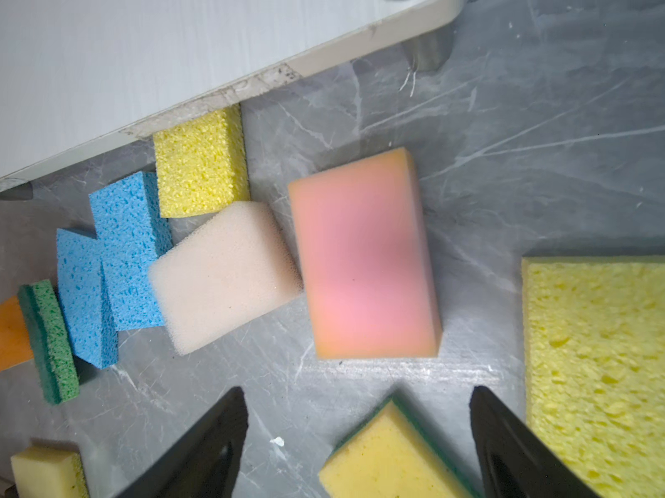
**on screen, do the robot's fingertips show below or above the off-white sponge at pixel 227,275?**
The robot's fingertips appear below the off-white sponge at pixel 227,275 in the image.

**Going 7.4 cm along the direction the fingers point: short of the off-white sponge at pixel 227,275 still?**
yes

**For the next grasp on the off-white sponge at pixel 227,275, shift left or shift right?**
Confirmed: left.

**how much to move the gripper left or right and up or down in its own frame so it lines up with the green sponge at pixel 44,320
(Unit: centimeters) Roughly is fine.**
You'd move 31 cm left and 10 cm down.

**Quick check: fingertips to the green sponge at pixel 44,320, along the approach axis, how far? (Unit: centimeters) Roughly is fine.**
Roughly 16 cm.

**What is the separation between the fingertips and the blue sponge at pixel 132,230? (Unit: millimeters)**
I'd put it at 245 mm.

